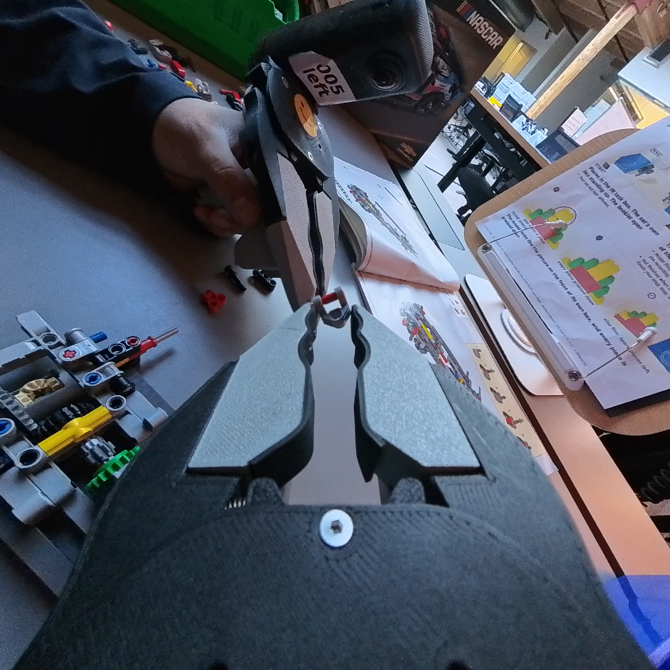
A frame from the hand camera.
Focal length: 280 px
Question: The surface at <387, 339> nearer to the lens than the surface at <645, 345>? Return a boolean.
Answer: True

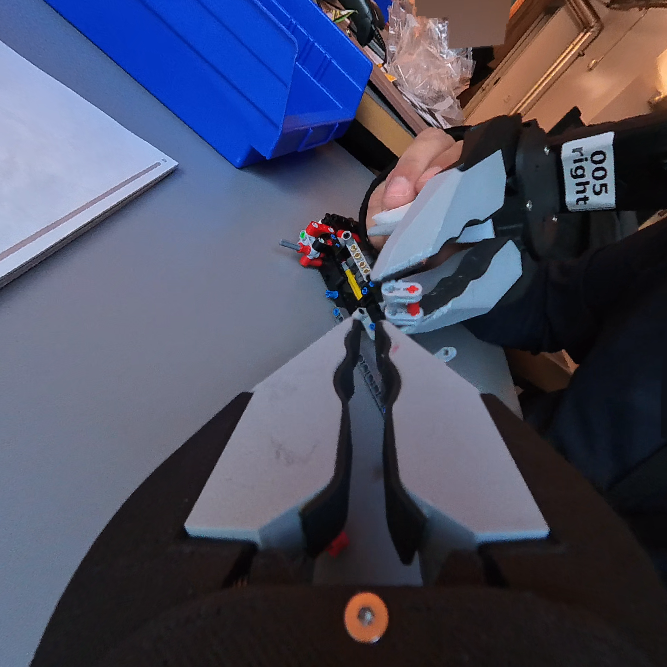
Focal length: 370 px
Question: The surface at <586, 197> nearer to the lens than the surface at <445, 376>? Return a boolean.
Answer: False

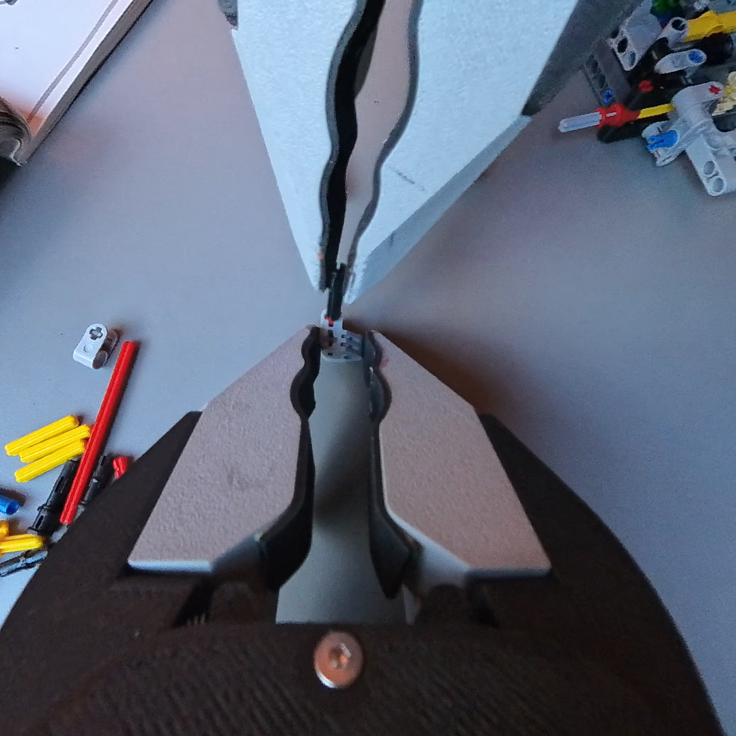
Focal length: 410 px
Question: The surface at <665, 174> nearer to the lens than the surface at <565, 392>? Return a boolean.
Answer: False

